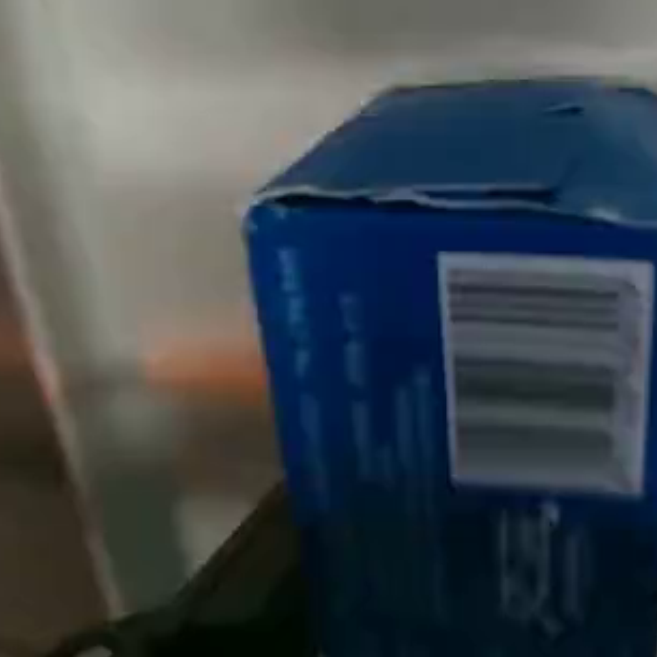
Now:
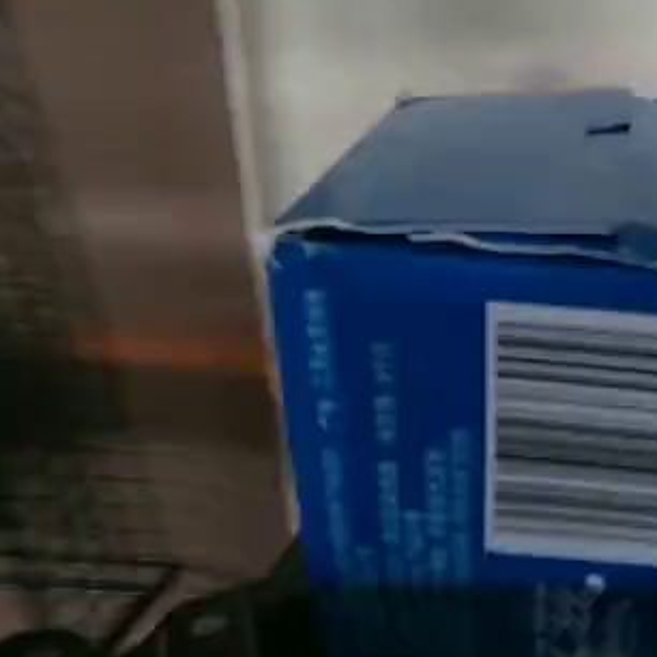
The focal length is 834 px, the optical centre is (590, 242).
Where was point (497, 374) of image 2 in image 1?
moved
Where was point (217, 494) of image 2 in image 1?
[6, 545]
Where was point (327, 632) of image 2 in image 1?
on the gripper
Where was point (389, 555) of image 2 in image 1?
on the gripper
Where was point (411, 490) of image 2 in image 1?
on the gripper
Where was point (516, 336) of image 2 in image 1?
moved
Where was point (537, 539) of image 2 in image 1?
moved
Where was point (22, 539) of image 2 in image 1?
out of view
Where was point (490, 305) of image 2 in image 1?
moved
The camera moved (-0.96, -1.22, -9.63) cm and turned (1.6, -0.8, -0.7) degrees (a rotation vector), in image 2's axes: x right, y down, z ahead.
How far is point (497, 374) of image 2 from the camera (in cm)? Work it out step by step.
Match in image 1: it moved, so can't triangulate
Estimated depth ≈ 8.8 cm
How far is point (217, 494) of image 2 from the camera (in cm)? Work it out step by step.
Match in image 1: (6, 545)
Lens distortion: too large to triangulate
Estimated depth ≈ 30.7 cm
